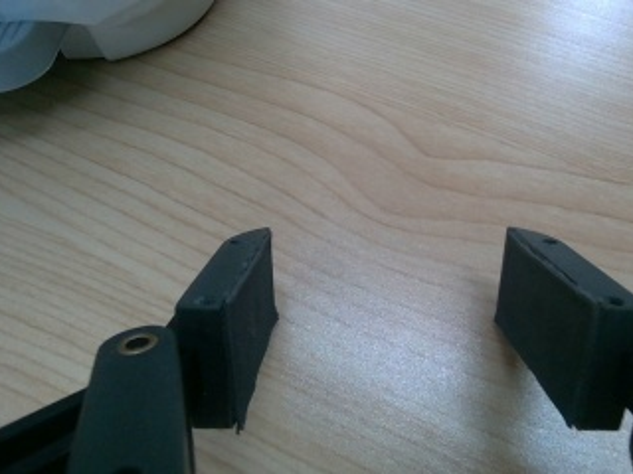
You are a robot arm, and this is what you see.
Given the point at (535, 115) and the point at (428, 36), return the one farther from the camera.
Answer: point at (428, 36)
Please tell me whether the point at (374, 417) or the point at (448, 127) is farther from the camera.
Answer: point at (448, 127)
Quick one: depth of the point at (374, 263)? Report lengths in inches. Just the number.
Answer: 4.6
